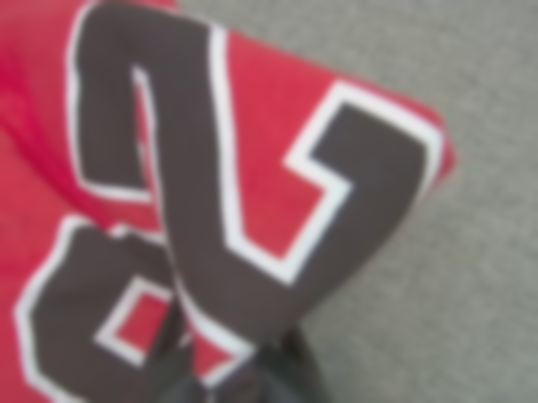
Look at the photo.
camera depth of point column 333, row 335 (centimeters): 13.8
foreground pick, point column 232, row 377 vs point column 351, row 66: point column 232, row 377
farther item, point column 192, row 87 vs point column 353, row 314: point column 353, row 314
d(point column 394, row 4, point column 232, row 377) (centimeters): 12.8
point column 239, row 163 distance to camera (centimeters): 7.9
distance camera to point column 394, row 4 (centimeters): 16.1
